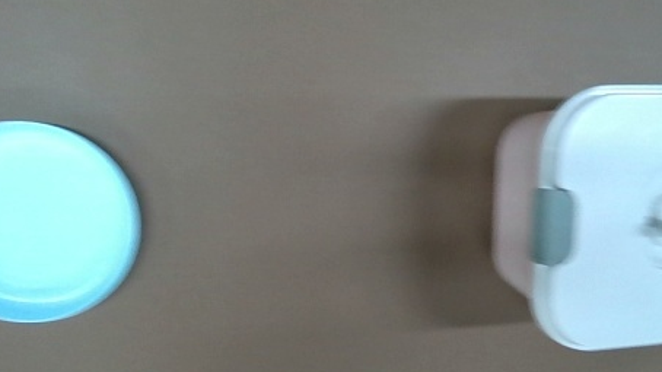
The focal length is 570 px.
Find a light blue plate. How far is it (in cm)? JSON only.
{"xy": [21, 213], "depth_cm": 51.8}
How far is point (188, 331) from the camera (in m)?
0.577
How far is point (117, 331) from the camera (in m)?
0.561
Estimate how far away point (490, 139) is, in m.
0.619
